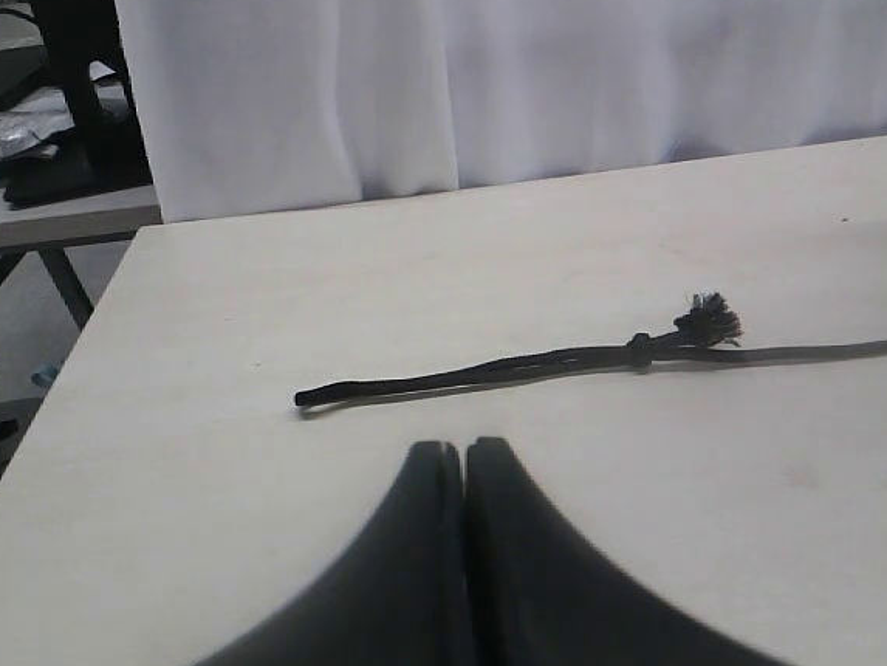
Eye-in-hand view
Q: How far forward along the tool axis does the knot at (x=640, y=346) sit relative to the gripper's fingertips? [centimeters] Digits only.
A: 32.0
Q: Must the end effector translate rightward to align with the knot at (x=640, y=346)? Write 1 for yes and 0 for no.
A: 1
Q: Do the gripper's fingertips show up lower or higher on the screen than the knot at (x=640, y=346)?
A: lower
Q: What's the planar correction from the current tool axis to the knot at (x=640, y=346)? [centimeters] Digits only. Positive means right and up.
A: (10.7, -9.8)
